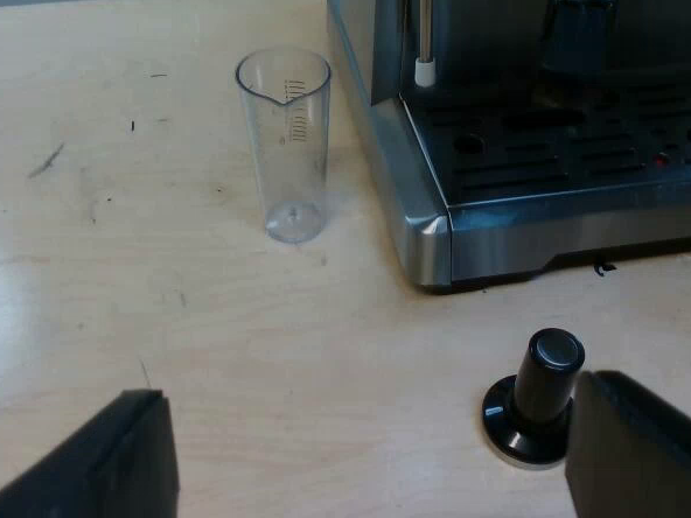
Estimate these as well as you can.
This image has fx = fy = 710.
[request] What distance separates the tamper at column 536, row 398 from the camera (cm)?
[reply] 32.8 cm from the camera.
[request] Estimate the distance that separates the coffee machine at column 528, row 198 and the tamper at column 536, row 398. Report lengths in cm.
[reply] Around 12.4 cm.
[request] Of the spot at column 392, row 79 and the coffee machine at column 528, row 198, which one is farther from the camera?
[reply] The spot at column 392, row 79, by depth.
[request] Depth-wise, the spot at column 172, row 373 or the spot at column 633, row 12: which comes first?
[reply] The spot at column 172, row 373 is in front.
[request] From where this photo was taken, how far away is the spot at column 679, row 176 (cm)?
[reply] Approximately 41.8 cm.
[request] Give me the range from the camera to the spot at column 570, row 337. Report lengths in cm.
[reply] Looks like 31.8 cm.
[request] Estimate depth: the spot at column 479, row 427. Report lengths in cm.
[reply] 36.4 cm.
